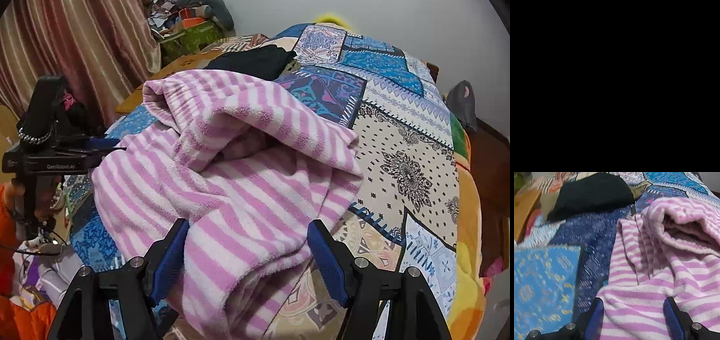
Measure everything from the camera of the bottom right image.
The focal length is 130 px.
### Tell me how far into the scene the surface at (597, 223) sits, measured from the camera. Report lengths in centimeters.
31.0 cm.

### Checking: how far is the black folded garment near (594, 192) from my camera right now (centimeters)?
36.7 cm.

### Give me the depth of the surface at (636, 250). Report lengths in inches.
7.3 in.

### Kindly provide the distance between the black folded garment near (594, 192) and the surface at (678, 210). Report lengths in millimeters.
317 mm.

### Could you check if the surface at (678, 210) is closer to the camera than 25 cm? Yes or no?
Yes.

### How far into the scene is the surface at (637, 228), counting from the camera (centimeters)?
21.2 cm.

